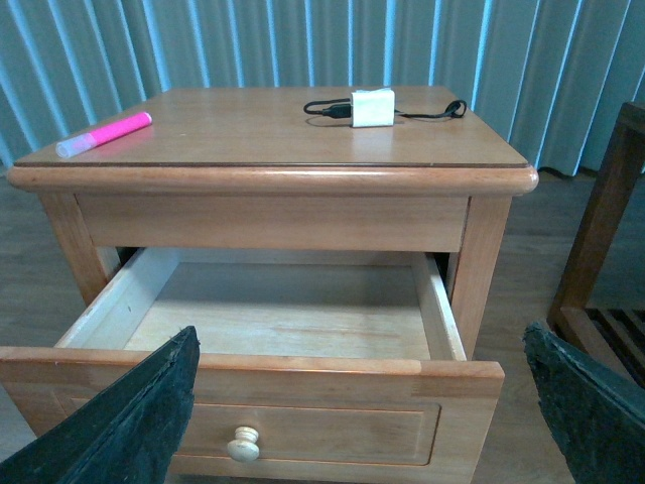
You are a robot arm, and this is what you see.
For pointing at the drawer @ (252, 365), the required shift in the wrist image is down.
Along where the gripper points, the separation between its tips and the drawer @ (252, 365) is 12.7 cm.
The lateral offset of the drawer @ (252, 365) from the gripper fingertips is 5.8 cm to the left.
